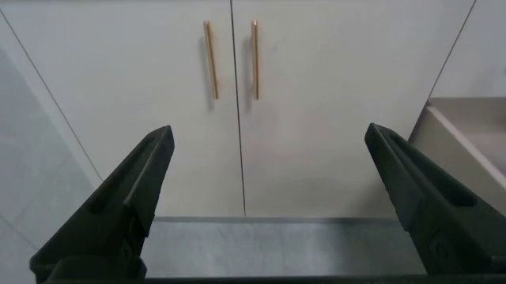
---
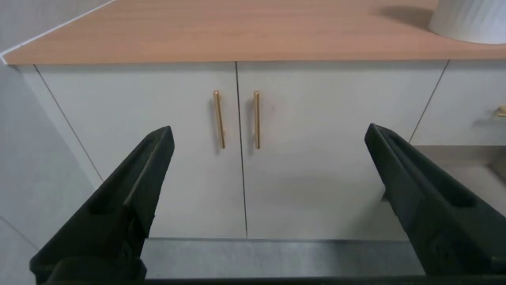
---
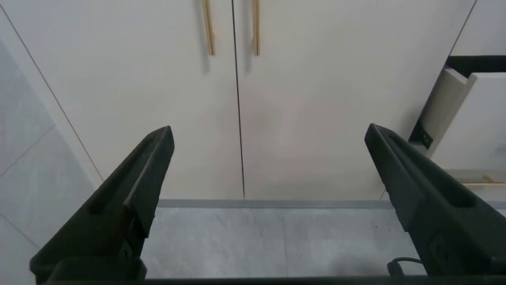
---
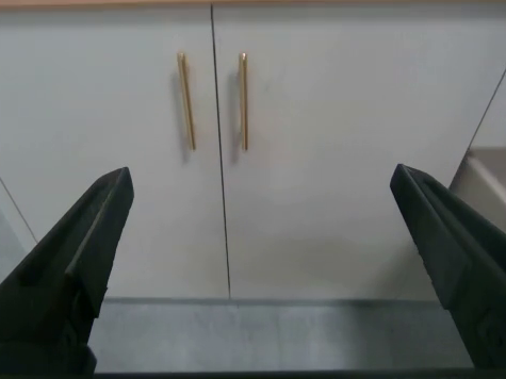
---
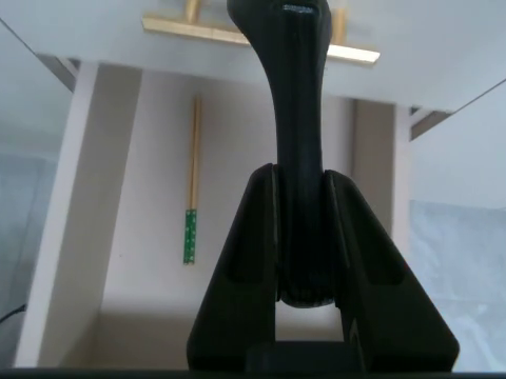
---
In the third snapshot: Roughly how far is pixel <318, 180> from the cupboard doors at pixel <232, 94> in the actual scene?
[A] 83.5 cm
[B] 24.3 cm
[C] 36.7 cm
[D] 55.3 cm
[C]
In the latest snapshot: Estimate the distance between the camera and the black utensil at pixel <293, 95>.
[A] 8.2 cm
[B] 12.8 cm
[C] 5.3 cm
[B]
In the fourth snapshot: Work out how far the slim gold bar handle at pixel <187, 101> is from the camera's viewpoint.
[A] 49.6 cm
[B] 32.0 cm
[A]
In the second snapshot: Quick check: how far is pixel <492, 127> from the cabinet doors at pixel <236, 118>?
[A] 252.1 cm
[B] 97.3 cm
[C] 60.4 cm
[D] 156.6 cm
[C]
